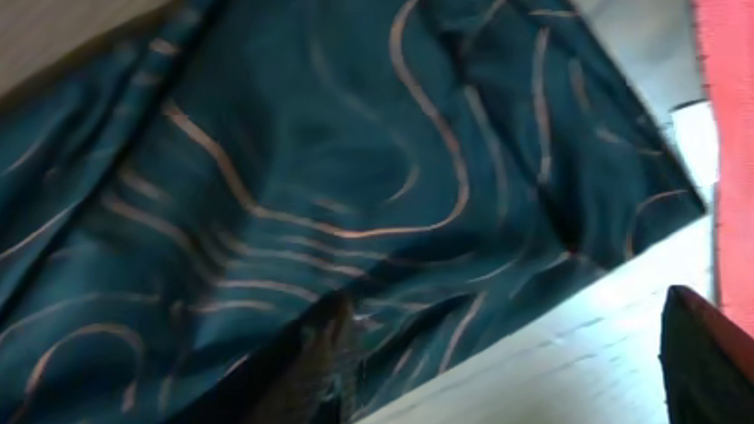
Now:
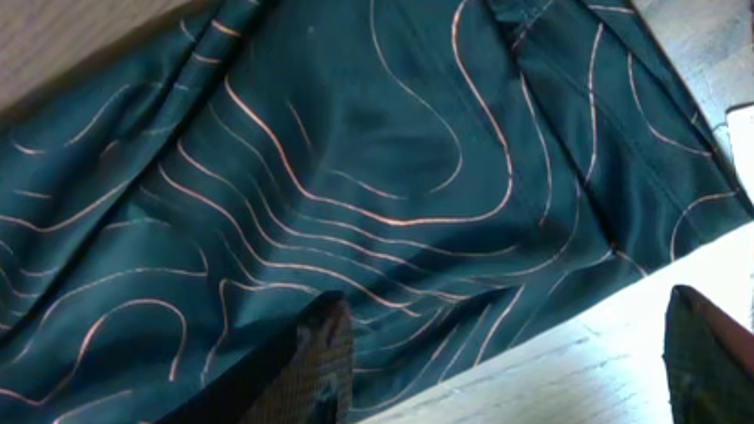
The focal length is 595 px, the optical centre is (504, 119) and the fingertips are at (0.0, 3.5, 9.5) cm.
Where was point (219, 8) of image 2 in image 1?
[160, 27]
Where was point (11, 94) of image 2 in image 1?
out of view
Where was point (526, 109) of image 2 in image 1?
[473, 117]
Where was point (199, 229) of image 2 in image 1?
[149, 251]
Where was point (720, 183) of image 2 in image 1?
[671, 181]
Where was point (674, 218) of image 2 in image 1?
[628, 217]
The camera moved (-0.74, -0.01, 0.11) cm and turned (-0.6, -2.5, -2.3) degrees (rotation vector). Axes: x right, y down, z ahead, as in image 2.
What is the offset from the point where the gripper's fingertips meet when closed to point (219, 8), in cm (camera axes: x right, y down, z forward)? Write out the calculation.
Same point in image 1: (160, 27)
Lens distortion: small
With the camera's turn undone = (160, 27) rotated by (0.6, 2.5, 2.3) degrees = (197, 10)
Parallax in x = 197 − 219 = -22 px
Pixels from centre = 197 − 504 = -307 px
Depth = (focal length × move right − pixels from centre × move ahead) ÷ parallax = (595 × (-0.74) − (-307) × 0.11) ÷ (-22) = (-440.3 − (-33.77)) ÷ (-22) = -406.53 ÷ (-22) = 18.5 cm
Right of the camera = (x − centre x) × depth ÷ focal length = (219 − 504) × 18.5 ÷ 595 = -8.9 cm
Down from the camera = (y − centre y) × depth ÷ focal length = (8 − 119) × 18.5 ÷ 595 = -3.5 cm
Offset = (right, down, depth) − fingertips = (-8.9, -3.5, 18.5) − (0.0, 3.5, 9.5) = (-8.9, -7.0, 9.0) cm
Would the fingertips close on that exact spot? no
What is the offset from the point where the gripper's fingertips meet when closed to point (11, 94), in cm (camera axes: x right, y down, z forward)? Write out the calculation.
Same point in image 1: out of view, so can't triangulate
Estimated depth ≈ 18.9 cm
Right of the camera ≈ -15.9 cm
Down from the camera ≈ -0.8 cm
Offset = (right, down, depth) − fingertips = (-15.9, -0.8, 18.9) − (0.0, 3.5, 9.5) = (-15.9, -4.3, 9.4) cm
Would the fingertips close on that exact spot? no
